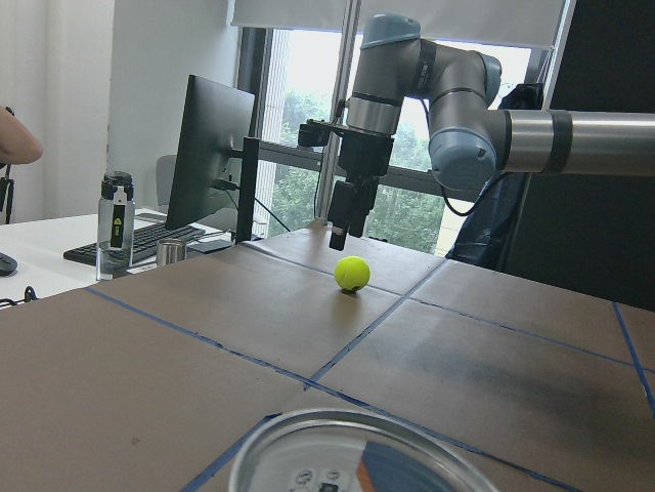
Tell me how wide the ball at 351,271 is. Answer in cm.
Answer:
about 6.7 cm
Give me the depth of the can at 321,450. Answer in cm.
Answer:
about 45.5 cm
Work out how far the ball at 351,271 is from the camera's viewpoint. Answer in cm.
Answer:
about 88.0 cm
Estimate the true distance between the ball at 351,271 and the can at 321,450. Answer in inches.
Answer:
about 17.9 in
